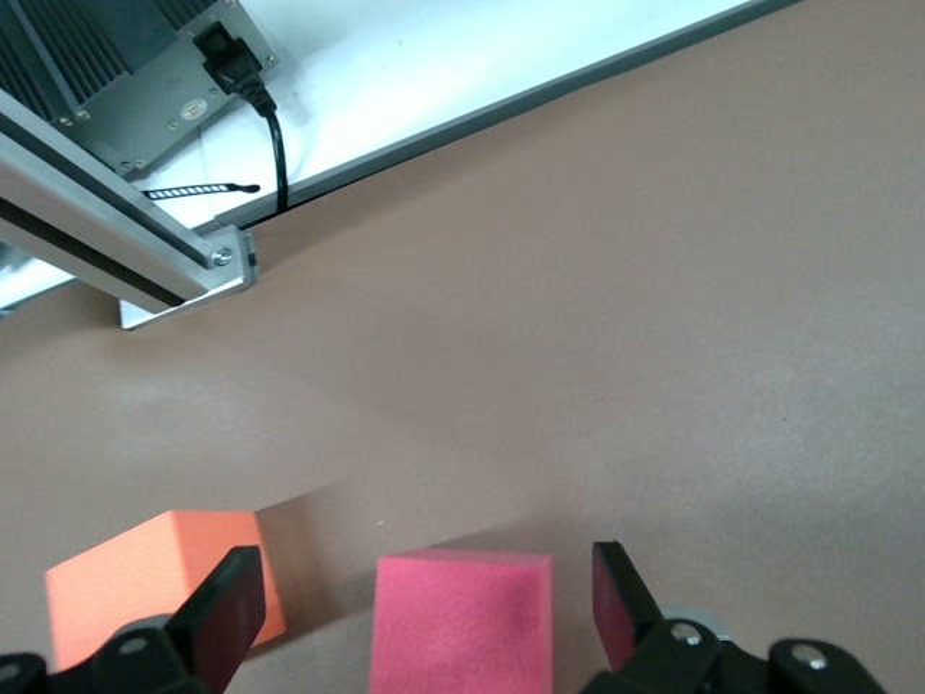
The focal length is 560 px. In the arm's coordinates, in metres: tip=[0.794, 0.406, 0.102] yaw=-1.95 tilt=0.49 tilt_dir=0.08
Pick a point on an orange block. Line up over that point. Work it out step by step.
Orange block: pixel (136, 577)
Where the gripper would land: (482, 545)
Error right in the picture ≈ -0.133 m
Error up in the picture ≈ -0.010 m
Picture right, in the arm's axes = (cos(yaw), sin(yaw)) = (cos(-1.95), sin(-1.95)) = (-0.370, -0.929)
Picture up, in the arm's axes = (-sin(yaw), cos(yaw)) = (0.929, -0.370)
Move = error right * picture right + error up * picture up = -0.133 * (-0.370, -0.929) + (-0.010) * (0.929, -0.370) = (0.040, 0.127) m
Goal = tip + move = (0.794, 0.406) + (0.040, 0.127) = (0.834, 0.533) m
Distance to move = sqrt(0.040^2 + 0.127^2) = 0.133 m
Already lined up (within 0.02 m)? 0.133 >= 0.02, so no
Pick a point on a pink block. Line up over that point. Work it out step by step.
Pink block: pixel (464, 618)
Where the gripper would land: (482, 545)
Error right in the picture ≈ 0.001 m
Error up in the picture ≈ -0.023 m
Picture right, in the arm's axes = (cos(yaw), sin(yaw)) = (cos(-1.95), sin(-1.95)) = (-0.370, -0.929)
Picture up, in the arm's axes = (-sin(yaw), cos(yaw)) = (0.929, -0.370)
Move = error right * picture right + error up * picture up = 0.001 * (-0.370, -0.929) + (-0.023) * (0.929, -0.370) = (-0.022, 0.008) m
Goal = tip + move = (0.794, 0.406) + (-0.022, 0.008) = (0.772, 0.414) m
Distance to move = sqrt((-0.022)^2 + 0.008^2) = 0.023 m
Already lined up (within 0.02 m)? 0.023 >= 0.02, so no
